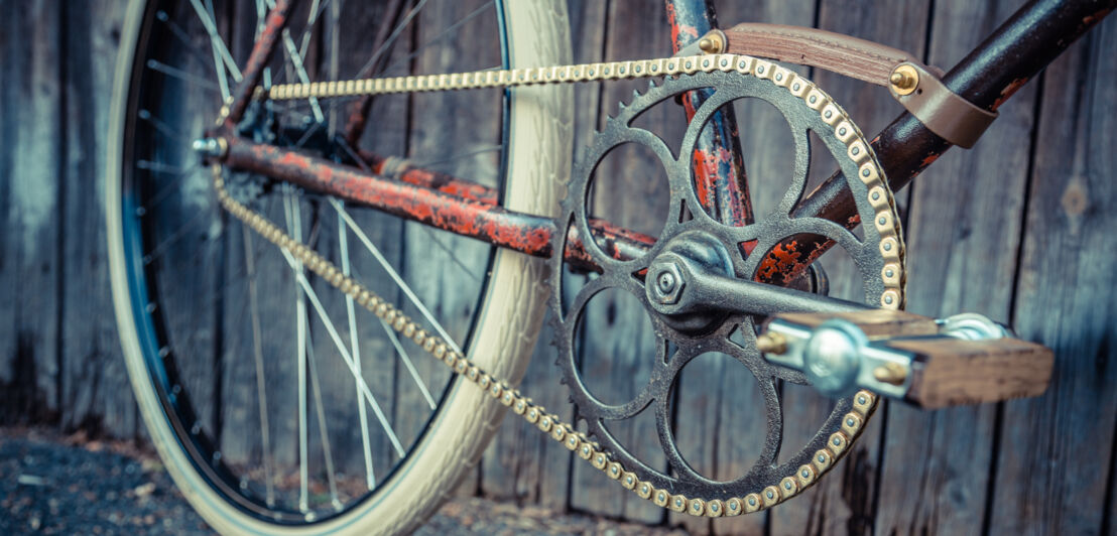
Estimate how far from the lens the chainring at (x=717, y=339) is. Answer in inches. Roughly 18.7 inches from the viewpoint.
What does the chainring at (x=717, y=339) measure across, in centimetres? Approximately 21.7 centimetres.
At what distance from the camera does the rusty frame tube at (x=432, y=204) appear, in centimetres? The rusty frame tube at (x=432, y=204) sits about 58.9 centimetres away.
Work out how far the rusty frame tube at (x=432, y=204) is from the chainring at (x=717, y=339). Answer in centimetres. I get 21.0 centimetres.
